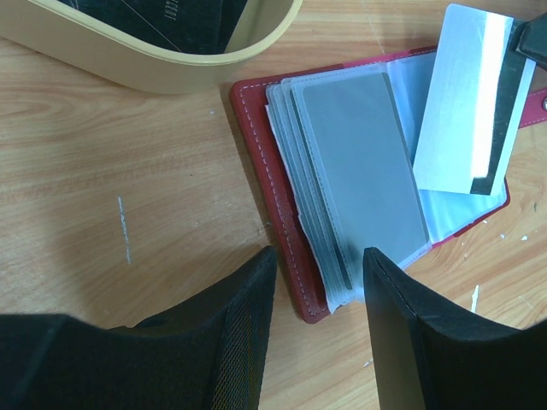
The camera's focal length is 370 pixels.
What's the fingertip-to-target distance if the target is the small white scrap located at (474, 296)?
1. 13 centimeters
2. 6 centimeters
1. 13 centimeters
